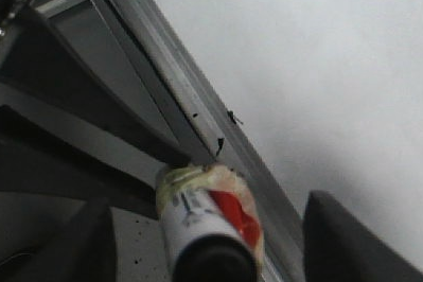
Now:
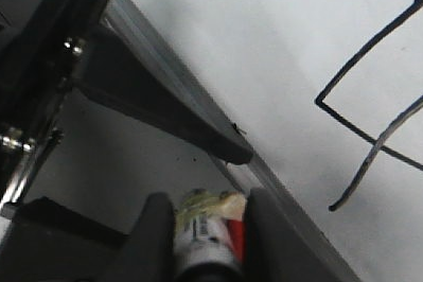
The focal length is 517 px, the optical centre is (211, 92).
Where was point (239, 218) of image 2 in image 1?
on the gripper
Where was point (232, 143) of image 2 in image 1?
moved
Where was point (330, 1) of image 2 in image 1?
out of view
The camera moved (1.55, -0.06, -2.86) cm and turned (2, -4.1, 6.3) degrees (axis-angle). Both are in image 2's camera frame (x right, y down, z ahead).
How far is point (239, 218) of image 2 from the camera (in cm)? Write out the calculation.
In image 1: it moves with the camera, so can't triangulate
Depth ≈ 12.7 cm
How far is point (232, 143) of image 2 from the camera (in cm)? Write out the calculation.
In image 1: it moved, so can't triangulate
Depth ≈ 19.6 cm
